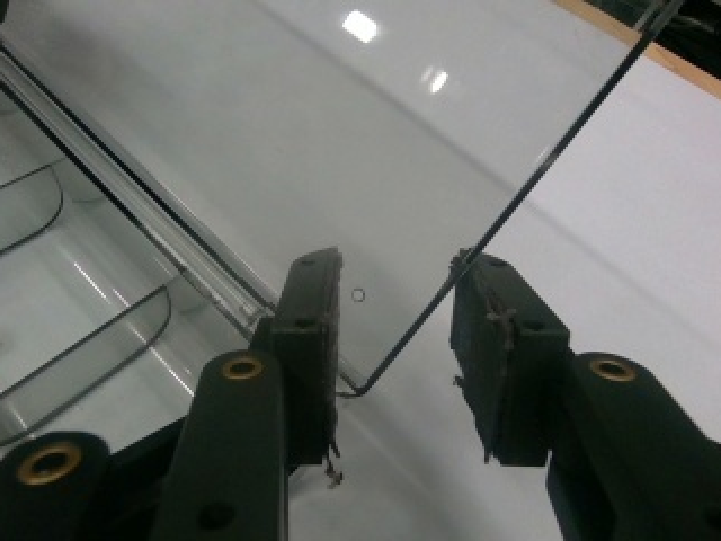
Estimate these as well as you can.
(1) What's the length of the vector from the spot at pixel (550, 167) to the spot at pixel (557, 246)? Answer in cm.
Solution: 4.6 cm
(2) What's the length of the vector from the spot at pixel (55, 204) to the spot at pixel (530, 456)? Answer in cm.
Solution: 16.1 cm
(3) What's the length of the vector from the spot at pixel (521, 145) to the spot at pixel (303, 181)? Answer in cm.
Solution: 10.5 cm
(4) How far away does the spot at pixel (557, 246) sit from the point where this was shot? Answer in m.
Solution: 0.206 m
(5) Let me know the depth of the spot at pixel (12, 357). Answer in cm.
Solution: 13.9 cm
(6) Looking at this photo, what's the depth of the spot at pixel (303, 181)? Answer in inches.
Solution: 7.8 in
